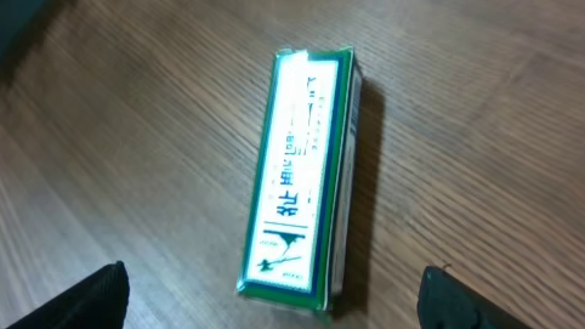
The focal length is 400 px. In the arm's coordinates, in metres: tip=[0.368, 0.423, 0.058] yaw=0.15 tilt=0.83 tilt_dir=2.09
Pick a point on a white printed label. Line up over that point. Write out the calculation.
White printed label: at (280, 264)
Where the gripper would land: (314, 282)
Gap right in the picture ≈ -0.011 m
Gap up in the picture ≈ 0.006 m
Picture right, in the arm's axes = (cos(yaw), sin(yaw)) = (cos(0.15), sin(0.15)) = (0.989, 0.149)
Picture up, in the arm's axes = (-sin(yaw), cos(yaw)) = (-0.149, 0.989)
Move = gap right * picture right + gap up * picture up = -0.011 * (0.989, 0.149) + 0.006 * (-0.149, 0.989) = (-0.012, 0.004) m
Target = tip + move = (0.368, 0.423) + (-0.012, 0.004) = (0.356, 0.427) m
Distance to move = sqrt((-0.012)^2 + 0.004^2) = 0.013 m
Lined up already (within 0.02 m)? 0.013 < 0.02, so yes
